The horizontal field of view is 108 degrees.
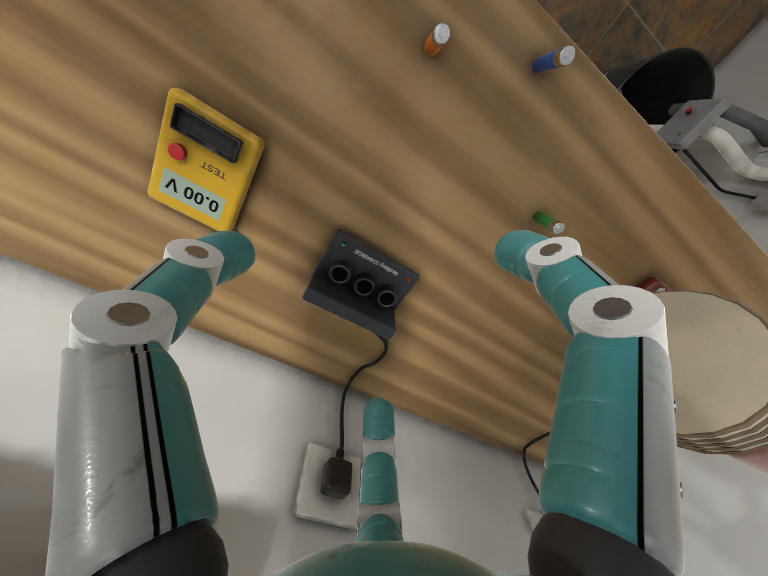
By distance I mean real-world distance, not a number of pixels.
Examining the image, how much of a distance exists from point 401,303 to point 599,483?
37.6 centimetres

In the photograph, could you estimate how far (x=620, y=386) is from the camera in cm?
5.2

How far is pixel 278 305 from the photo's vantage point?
1.360 feet

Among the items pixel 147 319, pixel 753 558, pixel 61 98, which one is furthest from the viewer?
pixel 753 558

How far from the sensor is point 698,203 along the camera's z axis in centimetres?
35.5

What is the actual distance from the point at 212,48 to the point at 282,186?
0.132 m

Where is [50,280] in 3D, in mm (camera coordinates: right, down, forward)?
(-446, -10, 373)

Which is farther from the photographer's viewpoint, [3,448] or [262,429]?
[262,429]

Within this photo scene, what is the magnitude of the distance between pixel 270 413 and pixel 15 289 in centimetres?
34.6

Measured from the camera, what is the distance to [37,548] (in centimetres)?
21.9

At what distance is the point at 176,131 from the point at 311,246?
0.176m

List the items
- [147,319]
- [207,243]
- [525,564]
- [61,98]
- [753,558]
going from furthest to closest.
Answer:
[753,558] > [525,564] > [61,98] > [207,243] > [147,319]

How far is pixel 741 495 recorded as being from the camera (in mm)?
553

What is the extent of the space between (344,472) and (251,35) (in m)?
0.491

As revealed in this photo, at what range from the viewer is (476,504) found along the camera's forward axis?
0.478m

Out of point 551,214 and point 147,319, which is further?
point 551,214

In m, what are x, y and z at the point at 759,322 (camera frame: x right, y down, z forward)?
(0.299, 0.027, 0.222)

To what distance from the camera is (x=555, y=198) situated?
34.6 cm

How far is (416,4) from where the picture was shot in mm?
253

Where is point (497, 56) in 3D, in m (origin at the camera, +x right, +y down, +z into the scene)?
(0.112, -0.228, 0.274)

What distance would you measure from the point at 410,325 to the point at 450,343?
0.079 m

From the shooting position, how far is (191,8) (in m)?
0.250

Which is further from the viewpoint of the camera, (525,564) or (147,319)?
(525,564)
